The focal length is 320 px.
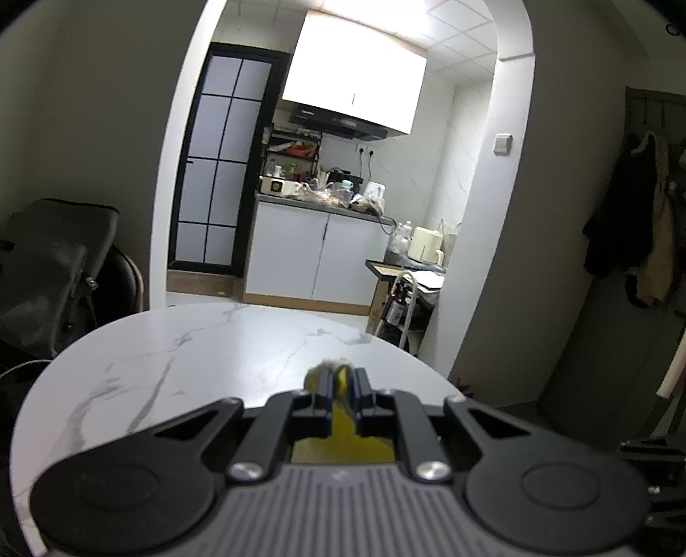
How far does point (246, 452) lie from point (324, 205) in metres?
2.086

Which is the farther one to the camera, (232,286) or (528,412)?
(232,286)

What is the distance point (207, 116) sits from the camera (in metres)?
2.014

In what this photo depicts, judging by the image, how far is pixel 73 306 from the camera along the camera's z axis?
0.502 meters

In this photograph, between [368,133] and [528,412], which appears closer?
[528,412]

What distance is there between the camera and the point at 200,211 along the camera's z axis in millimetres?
2330

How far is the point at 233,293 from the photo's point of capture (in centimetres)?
231.0

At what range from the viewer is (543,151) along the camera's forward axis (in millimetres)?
968

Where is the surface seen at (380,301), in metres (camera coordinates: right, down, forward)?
(0.233, -0.007, 1.837)

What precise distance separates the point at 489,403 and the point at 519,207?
1014 mm

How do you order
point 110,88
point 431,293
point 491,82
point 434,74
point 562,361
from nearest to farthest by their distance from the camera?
point 110,88 < point 431,293 < point 562,361 < point 491,82 < point 434,74

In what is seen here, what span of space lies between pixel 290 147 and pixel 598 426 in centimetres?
279.7

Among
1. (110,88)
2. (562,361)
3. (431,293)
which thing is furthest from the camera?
(562,361)

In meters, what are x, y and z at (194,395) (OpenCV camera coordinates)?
(-0.161, 0.101, 0.311)

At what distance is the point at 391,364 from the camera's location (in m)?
0.484

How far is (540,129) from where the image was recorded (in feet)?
3.031

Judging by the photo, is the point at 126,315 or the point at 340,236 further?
the point at 340,236

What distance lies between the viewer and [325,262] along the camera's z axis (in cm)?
222.8

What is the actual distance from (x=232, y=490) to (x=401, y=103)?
2.487m

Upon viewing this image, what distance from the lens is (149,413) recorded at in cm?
26.3

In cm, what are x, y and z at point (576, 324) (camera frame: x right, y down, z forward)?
(138.5, 12.6, 146.7)

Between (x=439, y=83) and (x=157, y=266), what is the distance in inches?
112.03

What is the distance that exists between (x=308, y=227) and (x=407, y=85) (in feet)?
4.381
